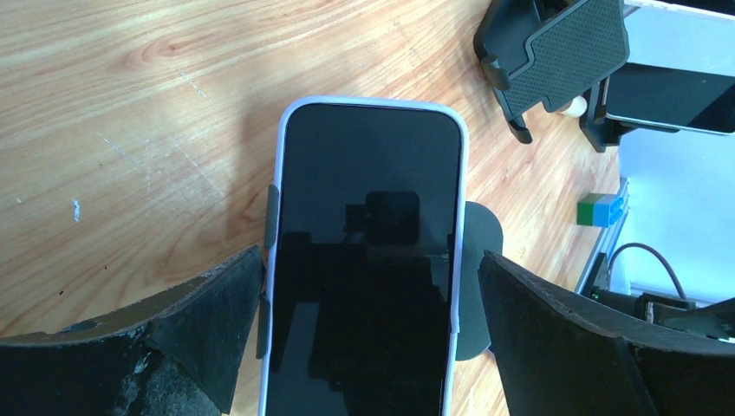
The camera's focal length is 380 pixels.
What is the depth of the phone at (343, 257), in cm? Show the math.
Actual span ~ 7.1 cm
Edges: (269, 254), (459, 264)
Span in pixels = sqrt((459 - 269)**2 + (264 - 254)**2) = 190 px
Distance from the camera = focal length * actual span / span in pixels = 380 * 7.1 / 190 = 14.2 cm
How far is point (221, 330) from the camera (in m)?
0.107
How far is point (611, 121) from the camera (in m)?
0.518
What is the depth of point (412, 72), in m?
0.229
